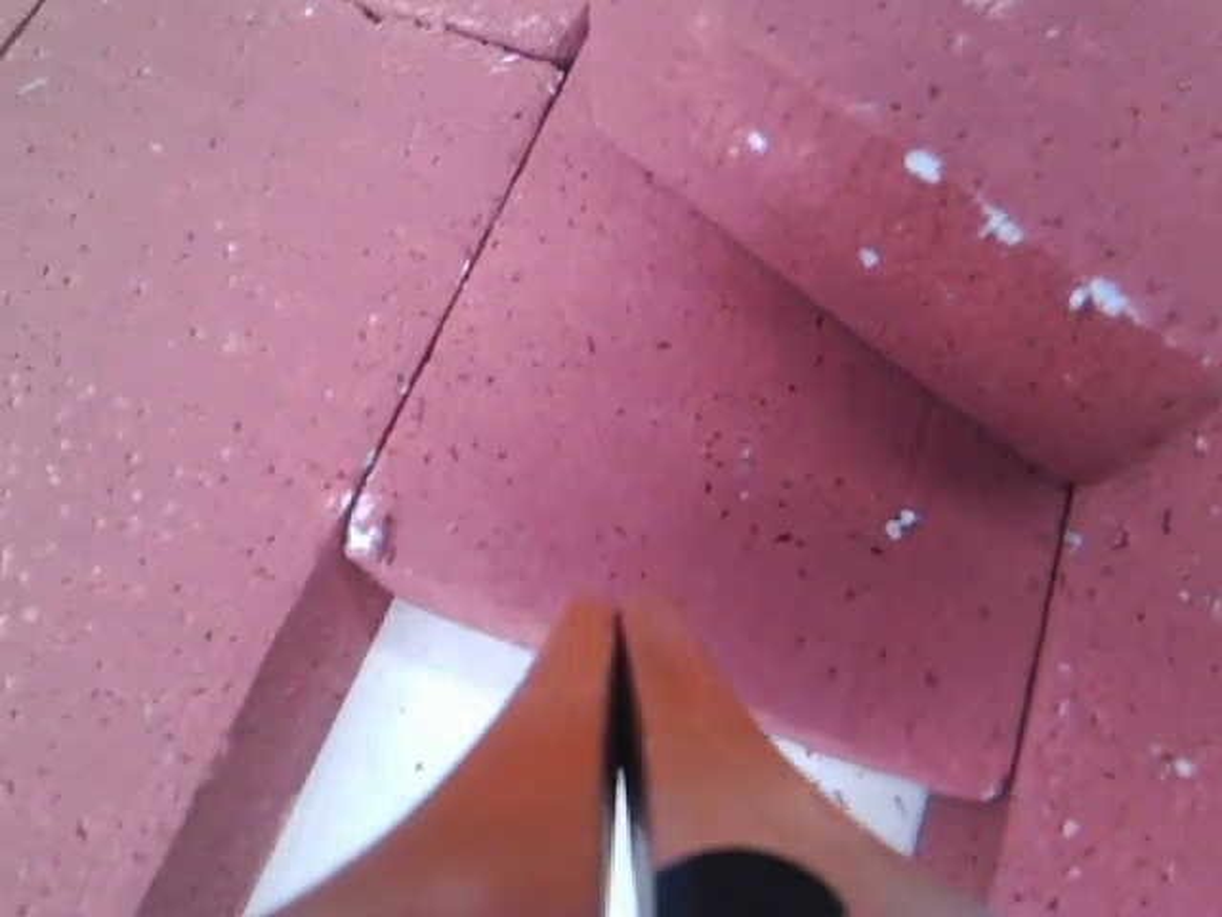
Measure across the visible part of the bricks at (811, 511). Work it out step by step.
Real size ≈ 11.8 cm
Endpoints: (446, 328), (1037, 624)
Apparent size = sqrt((1037 - 446)^2 + (624 - 328)^2) = 661 px
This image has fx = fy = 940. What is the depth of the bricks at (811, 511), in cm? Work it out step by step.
Distance from the camera = focal length * real size / apparent size = 940 * 11.8 / 661 = 16.8 cm
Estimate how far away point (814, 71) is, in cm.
14.3
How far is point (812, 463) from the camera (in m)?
0.171
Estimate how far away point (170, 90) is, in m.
0.206
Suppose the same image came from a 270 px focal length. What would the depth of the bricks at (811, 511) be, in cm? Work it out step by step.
Distance from the camera = focal length * real size / apparent size = 270 * 11.8 / 661 = 4.8 cm
